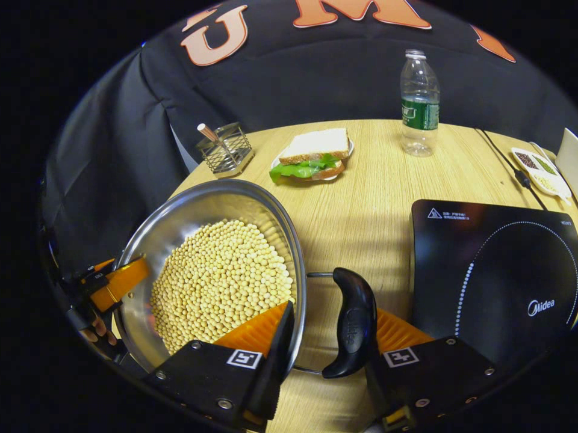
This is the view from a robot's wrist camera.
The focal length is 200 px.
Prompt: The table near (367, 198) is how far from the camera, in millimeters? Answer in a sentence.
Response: The table near (367, 198) is at a depth of 244 mm.

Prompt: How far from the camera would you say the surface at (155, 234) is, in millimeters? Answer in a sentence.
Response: From the viewpoint of this photo, the surface at (155, 234) is 238 mm away.

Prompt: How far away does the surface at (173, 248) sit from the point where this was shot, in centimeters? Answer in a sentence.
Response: The camera is separated from the surface at (173, 248) by 25.3 cm.

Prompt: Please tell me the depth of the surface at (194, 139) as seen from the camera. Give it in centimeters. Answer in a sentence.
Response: In this image, the depth of the surface at (194, 139) is roughly 73.6 cm.

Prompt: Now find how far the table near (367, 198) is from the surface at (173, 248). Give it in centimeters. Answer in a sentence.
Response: Going straight from the surface at (173, 248) to the table near (367, 198) covers 28.4 cm.

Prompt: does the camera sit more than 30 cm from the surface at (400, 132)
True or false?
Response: True.

